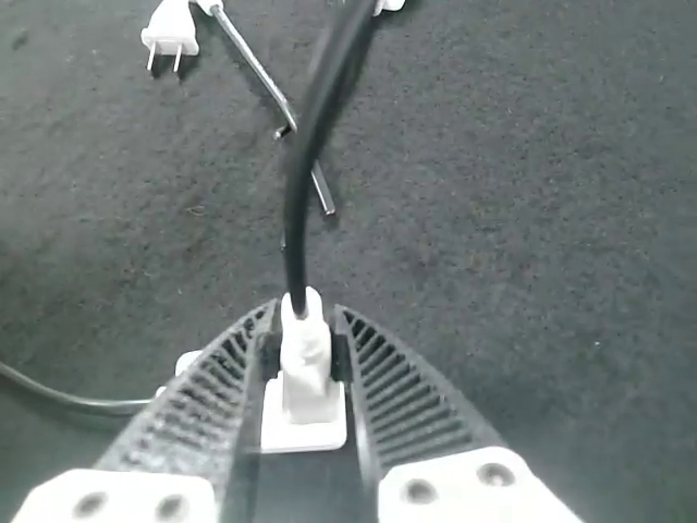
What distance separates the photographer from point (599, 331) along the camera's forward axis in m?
0.161

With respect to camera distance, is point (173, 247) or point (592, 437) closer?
point (592, 437)

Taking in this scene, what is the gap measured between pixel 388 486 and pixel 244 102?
180 mm

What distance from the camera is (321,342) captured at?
0.392 feet

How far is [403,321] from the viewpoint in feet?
0.547

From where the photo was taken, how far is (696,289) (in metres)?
0.165

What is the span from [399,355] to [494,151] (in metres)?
0.118

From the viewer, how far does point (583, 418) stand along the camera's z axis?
0.149 metres

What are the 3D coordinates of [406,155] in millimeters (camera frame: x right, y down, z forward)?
(26, -40, 197)

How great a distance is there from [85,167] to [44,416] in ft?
0.327

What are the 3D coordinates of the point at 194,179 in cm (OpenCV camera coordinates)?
(-5.9, -3.0, 19.8)

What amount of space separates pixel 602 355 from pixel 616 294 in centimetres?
2.2

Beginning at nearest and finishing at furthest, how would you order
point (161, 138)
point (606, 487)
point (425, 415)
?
point (425, 415) < point (606, 487) < point (161, 138)

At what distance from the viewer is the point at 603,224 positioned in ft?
0.583

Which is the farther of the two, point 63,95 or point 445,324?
point 63,95

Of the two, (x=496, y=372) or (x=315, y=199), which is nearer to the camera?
(x=496, y=372)

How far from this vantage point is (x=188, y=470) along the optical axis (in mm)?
79

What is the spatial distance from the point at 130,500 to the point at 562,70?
0.221 m

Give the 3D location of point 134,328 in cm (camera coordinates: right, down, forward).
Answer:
(-7.1, 2.5, 17.0)

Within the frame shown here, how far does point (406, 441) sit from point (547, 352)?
0.091m

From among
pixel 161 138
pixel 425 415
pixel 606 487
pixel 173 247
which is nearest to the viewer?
pixel 425 415

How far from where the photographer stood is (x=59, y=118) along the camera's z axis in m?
0.219

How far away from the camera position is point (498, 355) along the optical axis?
160 millimetres
